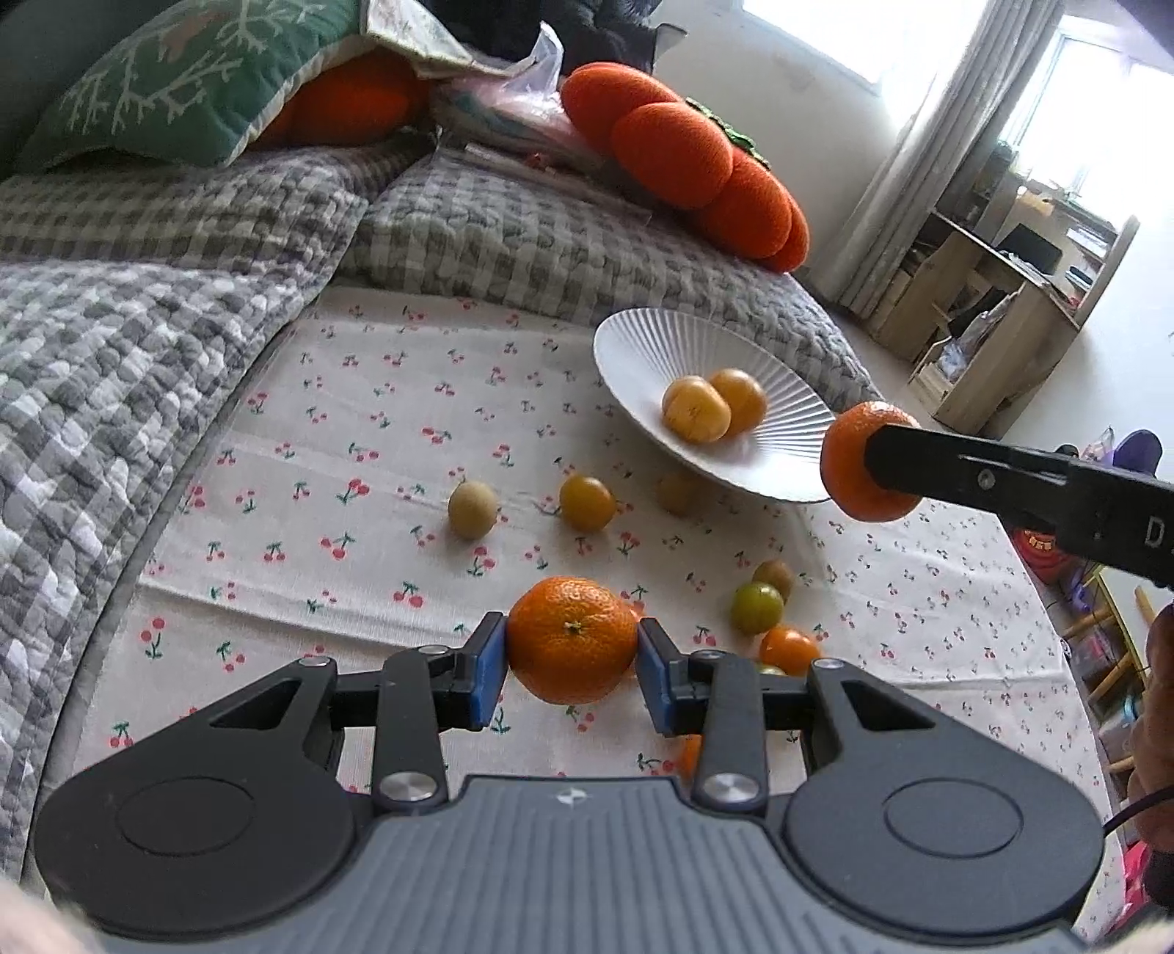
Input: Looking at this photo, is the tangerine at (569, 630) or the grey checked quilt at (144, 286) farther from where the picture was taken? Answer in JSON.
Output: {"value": "grey checked quilt"}
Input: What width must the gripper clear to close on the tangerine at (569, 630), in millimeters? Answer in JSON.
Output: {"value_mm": 35}
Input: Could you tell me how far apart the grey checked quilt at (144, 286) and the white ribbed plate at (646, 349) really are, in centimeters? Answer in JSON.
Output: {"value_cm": 35.8}
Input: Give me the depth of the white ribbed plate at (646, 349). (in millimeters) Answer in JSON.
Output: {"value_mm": 408}
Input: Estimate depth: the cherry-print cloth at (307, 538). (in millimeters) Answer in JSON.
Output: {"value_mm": 239}
